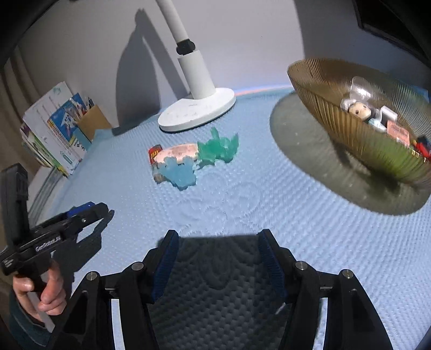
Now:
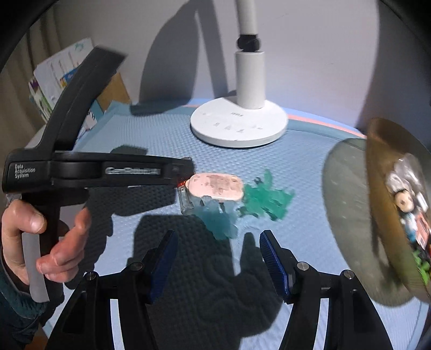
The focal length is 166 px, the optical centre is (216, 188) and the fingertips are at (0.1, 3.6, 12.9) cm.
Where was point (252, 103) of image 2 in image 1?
[202, 93]
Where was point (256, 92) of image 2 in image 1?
[203, 83]
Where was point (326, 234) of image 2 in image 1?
[282, 160]
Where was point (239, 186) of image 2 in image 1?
[195, 147]
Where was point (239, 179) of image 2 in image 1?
[195, 144]
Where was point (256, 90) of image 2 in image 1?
[203, 81]
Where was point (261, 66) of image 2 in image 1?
[200, 61]
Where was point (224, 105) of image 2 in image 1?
[183, 102]
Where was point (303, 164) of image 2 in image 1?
[252, 119]
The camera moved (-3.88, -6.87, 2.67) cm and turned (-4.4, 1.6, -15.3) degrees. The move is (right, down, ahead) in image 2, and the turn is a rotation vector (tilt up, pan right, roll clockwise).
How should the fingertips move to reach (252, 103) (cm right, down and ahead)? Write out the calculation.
Match in image 1: (202, 93)
Lens distortion: too large to triangulate
Estimated depth ≈ 24.6 cm
Right of the camera ≈ 5.9 cm
Down from the camera ≈ -14.0 cm
From the fingertips = (right, down, depth) − fingertips = (5.9, -14.0, 24.6) − (0.1, 3.6, 12.9) = (5.8, -17.6, 11.7) cm
If I closed now, would that point be between the fingertips? no
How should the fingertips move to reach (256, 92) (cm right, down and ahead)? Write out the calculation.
Match in image 1: (203, 83)
Lens distortion: too large to triangulate
Estimated depth ≈ 23.1 cm
Right of the camera ≈ 6.5 cm
Down from the camera ≈ -15.4 cm
From the fingertips = (right, down, depth) − fingertips = (6.5, -15.4, 23.1) − (0.1, 3.6, 12.9) = (6.4, -19.0, 10.2) cm
If I closed now, would that point be between the fingertips? no
